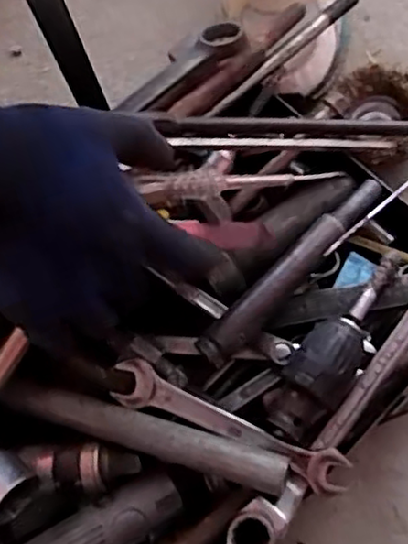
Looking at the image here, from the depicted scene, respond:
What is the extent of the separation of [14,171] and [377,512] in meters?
0.290

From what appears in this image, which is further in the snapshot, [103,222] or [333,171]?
[333,171]

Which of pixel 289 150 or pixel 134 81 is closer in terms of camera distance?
pixel 289 150

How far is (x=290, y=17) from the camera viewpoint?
441 millimetres

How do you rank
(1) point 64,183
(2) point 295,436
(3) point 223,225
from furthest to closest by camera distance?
(3) point 223,225, (2) point 295,436, (1) point 64,183

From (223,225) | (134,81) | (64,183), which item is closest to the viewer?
(64,183)

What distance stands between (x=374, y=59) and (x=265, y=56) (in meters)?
0.125

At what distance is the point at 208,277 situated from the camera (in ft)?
1.355

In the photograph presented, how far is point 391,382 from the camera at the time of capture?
0.382 meters

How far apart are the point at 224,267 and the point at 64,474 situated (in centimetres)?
14.9

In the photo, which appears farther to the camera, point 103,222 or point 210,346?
point 210,346

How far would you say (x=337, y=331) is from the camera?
0.372 meters

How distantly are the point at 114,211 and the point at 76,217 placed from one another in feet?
0.070

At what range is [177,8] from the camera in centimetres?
56.2

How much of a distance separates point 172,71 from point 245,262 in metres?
0.127

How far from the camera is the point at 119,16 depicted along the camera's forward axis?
555 millimetres

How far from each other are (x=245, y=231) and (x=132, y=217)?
0.301 ft

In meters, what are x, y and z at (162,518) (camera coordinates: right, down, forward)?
(-0.022, 0.136, 0.381)

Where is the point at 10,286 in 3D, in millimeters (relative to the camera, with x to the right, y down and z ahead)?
(-94, 7, 334)

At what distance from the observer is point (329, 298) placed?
1.329 ft

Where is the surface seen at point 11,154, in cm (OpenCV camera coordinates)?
(-8.1, -5.0, 28.7)

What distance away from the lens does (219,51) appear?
1.381 ft

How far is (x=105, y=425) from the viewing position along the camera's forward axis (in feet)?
1.262
